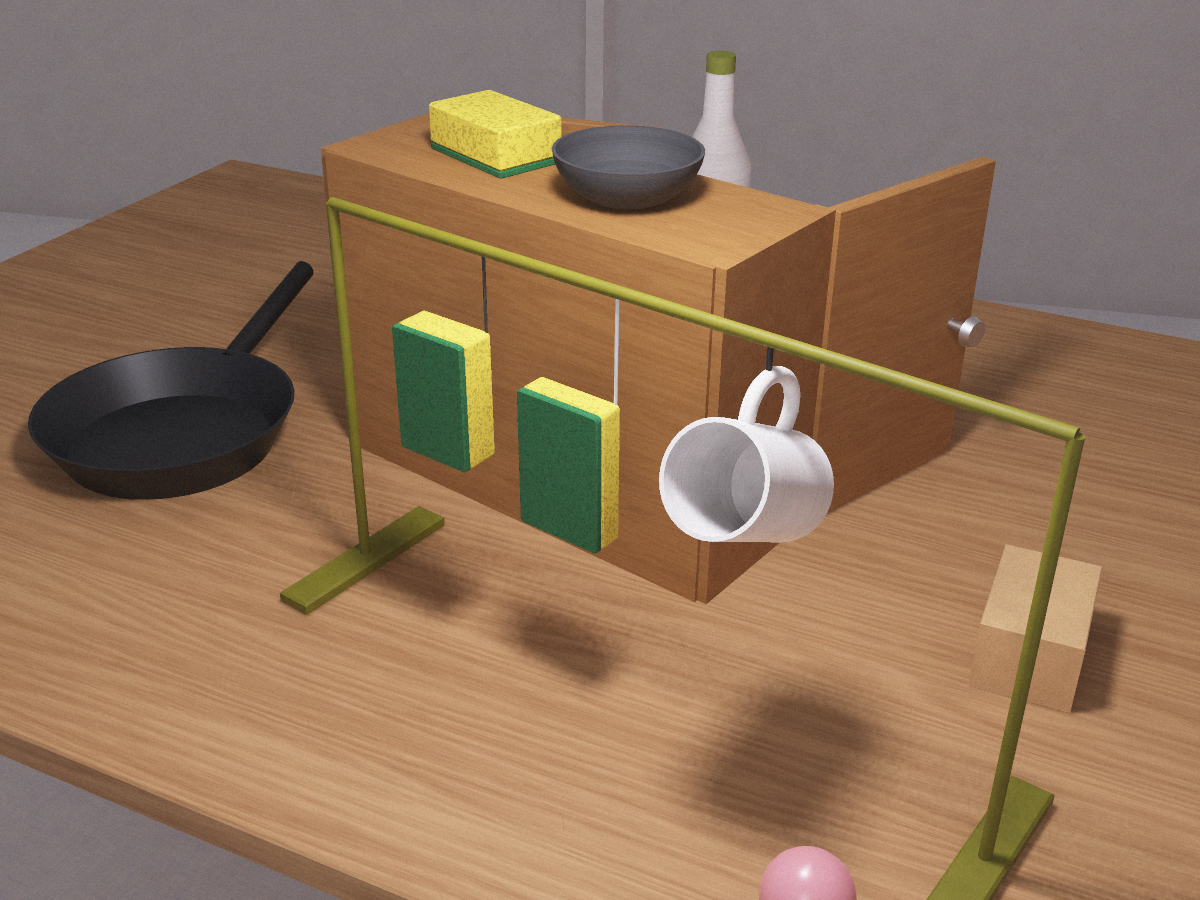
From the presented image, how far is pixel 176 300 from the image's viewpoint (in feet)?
5.179

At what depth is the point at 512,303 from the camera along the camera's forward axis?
1.083m

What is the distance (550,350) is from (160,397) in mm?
497

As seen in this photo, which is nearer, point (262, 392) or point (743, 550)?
point (743, 550)

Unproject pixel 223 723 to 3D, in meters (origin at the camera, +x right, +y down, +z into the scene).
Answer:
(-0.267, 0.194, 0.962)

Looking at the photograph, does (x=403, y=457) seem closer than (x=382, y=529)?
No

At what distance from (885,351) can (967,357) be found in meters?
0.351

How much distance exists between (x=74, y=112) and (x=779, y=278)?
10.442 feet

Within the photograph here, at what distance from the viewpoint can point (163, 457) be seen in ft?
4.157

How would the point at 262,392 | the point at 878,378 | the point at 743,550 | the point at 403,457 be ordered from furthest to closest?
the point at 262,392 > the point at 403,457 > the point at 743,550 > the point at 878,378

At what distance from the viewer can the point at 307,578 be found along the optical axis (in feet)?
3.583

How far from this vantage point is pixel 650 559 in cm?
110.2

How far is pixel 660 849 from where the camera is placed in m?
0.866

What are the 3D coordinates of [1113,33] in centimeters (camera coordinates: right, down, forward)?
(115.1, -93.4, 304.5)

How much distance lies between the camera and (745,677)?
101.1 centimetres

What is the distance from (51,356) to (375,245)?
0.497 meters

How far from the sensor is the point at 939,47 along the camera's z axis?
10.286 ft
